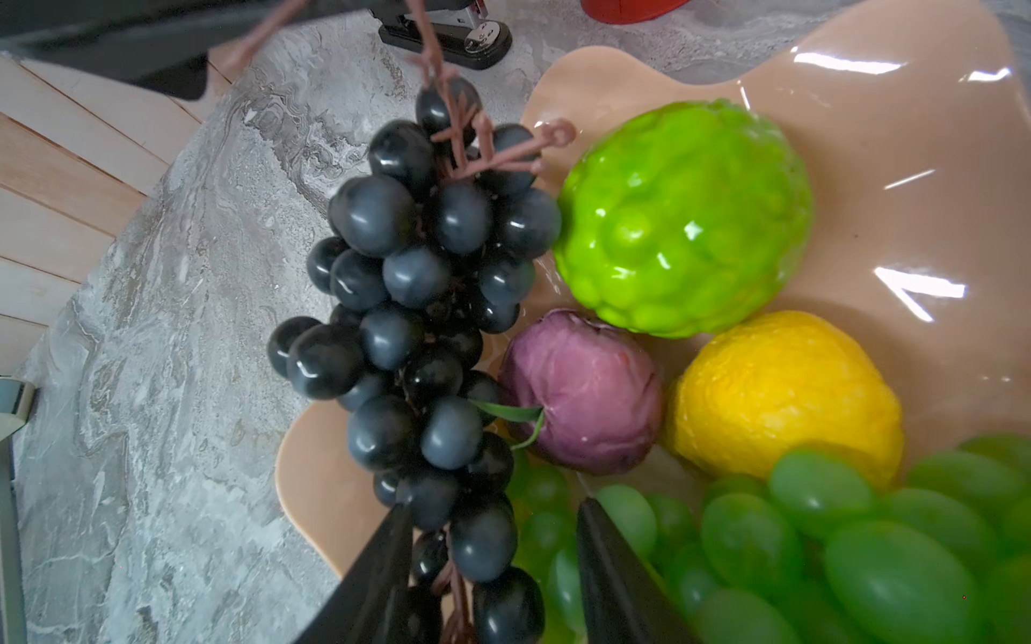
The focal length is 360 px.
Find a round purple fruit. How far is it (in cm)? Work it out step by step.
Location: (583, 390)
Edge pixels: (503, 360), (660, 426)
Size in pixels = sqrt((660 - 503)^2 + (426 - 360)^2) = 170 px
Actual size: about 5.3 cm
Depth = focal length * actual size / size in pixels = 360 * 5.3 / 170 = 11.2 cm
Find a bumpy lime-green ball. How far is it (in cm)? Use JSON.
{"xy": [683, 218], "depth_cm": 8.6}
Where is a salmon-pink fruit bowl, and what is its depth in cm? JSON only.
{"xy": [893, 167], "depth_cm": 10.8}
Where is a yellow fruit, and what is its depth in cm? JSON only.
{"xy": [782, 396], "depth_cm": 9.0}
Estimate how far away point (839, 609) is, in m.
0.066
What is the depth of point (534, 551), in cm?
10.6
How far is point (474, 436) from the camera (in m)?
0.096
